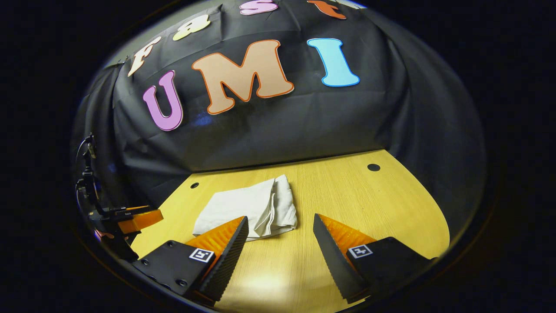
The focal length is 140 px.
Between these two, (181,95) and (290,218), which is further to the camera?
(181,95)

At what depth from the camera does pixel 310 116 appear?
1.735 ft

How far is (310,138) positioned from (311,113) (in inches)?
4.85

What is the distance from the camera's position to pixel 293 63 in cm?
39.7

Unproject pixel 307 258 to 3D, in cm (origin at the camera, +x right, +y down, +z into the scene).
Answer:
(7.1, 28.0, 25.8)

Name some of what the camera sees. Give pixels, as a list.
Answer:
- trousers [249,206]

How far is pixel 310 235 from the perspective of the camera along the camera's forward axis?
12.83 inches

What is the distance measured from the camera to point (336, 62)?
1.235 ft

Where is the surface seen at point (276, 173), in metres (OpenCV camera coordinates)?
(-0.011, 0.069, 0.631)

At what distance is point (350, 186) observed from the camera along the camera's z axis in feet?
1.480

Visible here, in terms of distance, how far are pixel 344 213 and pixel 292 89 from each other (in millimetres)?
520

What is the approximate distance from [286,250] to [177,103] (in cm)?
78.3

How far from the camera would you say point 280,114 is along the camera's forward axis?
0.533 m

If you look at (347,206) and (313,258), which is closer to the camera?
(313,258)

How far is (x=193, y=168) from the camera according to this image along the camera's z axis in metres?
0.723

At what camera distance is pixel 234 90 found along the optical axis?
18.63 inches

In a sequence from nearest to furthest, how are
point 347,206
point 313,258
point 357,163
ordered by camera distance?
point 313,258
point 347,206
point 357,163

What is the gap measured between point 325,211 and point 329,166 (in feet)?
0.847
